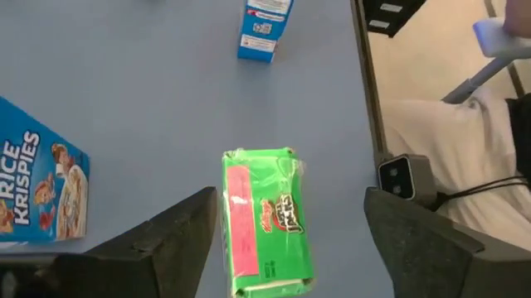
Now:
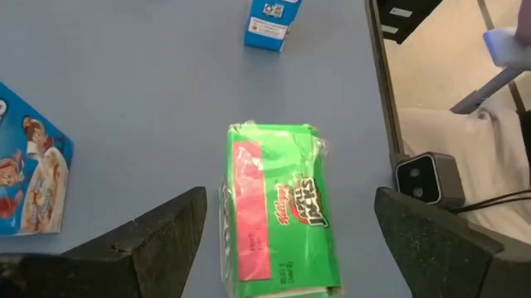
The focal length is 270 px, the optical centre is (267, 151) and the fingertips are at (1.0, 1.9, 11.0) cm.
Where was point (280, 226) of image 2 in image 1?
[265, 234]
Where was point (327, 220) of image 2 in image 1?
[302, 227]
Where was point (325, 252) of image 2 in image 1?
[300, 252]
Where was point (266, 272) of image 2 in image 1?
[255, 269]
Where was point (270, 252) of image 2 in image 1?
[258, 254]
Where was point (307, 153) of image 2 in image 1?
[286, 174]
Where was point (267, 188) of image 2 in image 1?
[254, 203]
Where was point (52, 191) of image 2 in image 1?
[77, 203]
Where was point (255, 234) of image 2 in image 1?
[245, 241]
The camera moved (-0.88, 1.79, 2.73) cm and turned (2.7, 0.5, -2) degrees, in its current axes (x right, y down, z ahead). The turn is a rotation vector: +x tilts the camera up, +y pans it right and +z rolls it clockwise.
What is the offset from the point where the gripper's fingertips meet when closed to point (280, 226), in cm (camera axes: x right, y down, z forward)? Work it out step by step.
Match in image 1: (265, 234)
Lens distortion: small
Without the rotation = (265, 234) rotated by (-2.7, -0.5, 2) degrees = (259, 248)
Shift in y = 248 - 226 = 22 px
Pixels from centre = 248 - 151 = 97 px
Depth = (focal length * move down - pixels from centre * move ahead) / shift = (270 * 1.79 - 97 * 2.73) / 22 = (483.3 - 264.81) / 22 = 218.49 / 22 = 9.9 cm
Right of the camera = (x - centre x) * depth / focal length = (280 - 267) * 9.9 / 270 = 0.5 cm
Down from the camera = (y - centre y) * depth / focal length = (226 - 151) * 9.9 / 270 = 2.8 cm
From the fingertips = (right, down, depth) - fingertips = (0.5, 2.8, 9.9) - (1.0, 1.9, 11.0) = (-0.5, 0.9, -1.1) cm
If I closed now, would that point be between the fingertips? yes
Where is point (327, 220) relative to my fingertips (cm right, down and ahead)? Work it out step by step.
Match in image 1: (302, 227)
Lens distortion: small
Without the rotation = (302, 227) rotated by (-2.7, -0.5, 2) degrees = (297, 242)
Shift in x = 297 - 327 = -30 px
Pixels from centre = 297 - 267 = 30 px
Depth = (focal length * move right - pixels from centre * move ahead) / shift = (270 * (-0.88) - 30 * 2.73) / (-30) = (-237.6 - 81.9) / (-30) = -319.5 / (-30) = 10.7 cm
Right of the camera = (x - centre x) * depth / focal length = (327 - 267) * 10.7 / 270 = 2.4 cm
Down from the camera = (y - centre y) * depth / focal length = (220 - 151) * 10.7 / 270 = 2.7 cm
From the fingertips = (right, down, depth) - fingertips = (2.4, 2.7, 10.7) - (1.0, 1.9, 11.0) = (1.4, 0.8, -0.3) cm
If I closed now, would that point be between the fingertips? yes
